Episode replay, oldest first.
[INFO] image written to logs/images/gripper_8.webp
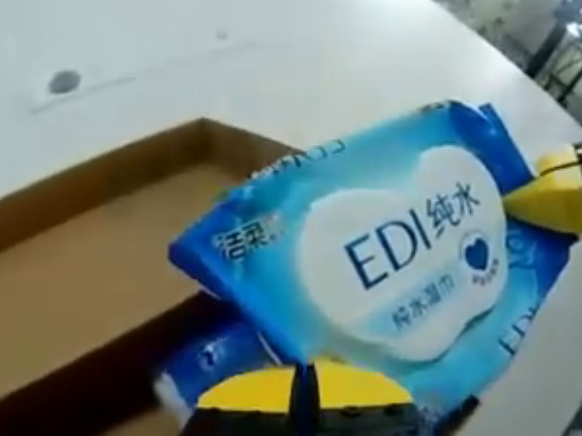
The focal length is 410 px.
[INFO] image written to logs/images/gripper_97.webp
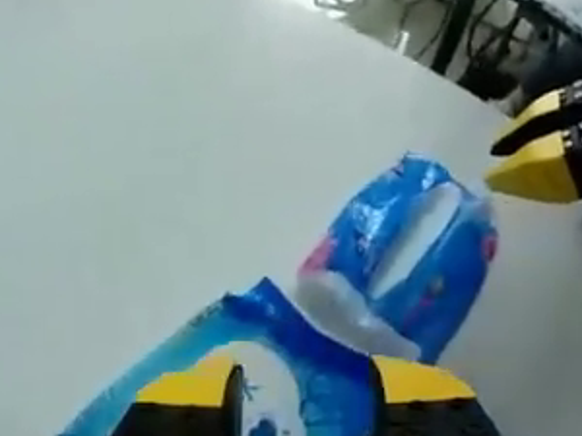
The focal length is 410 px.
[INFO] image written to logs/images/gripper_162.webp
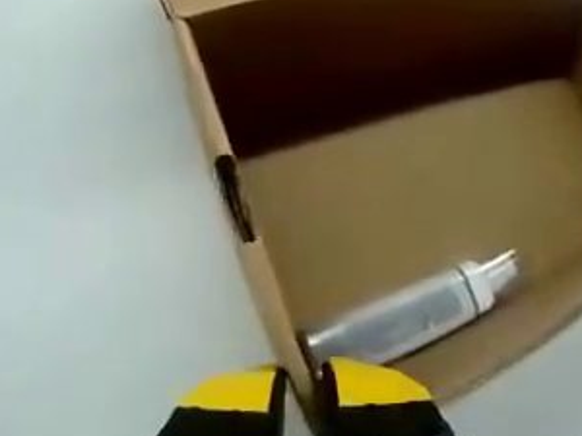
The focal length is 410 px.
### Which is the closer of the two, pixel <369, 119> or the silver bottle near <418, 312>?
the silver bottle near <418, 312>

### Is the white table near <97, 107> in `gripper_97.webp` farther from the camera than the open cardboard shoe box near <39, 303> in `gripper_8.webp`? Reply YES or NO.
YES

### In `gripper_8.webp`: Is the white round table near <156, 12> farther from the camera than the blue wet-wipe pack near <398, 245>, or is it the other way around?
the white round table

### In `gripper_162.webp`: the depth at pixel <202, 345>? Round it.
7 in

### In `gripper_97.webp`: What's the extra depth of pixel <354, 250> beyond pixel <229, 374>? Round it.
5 in

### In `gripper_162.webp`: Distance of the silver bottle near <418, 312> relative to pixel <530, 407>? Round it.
4 in

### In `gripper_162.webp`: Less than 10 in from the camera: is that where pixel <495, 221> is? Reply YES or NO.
YES

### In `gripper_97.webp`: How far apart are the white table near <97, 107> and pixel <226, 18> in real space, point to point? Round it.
8 in

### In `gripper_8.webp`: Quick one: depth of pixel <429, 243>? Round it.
6 in

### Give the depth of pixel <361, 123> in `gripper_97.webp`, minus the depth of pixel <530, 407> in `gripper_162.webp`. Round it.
8 in

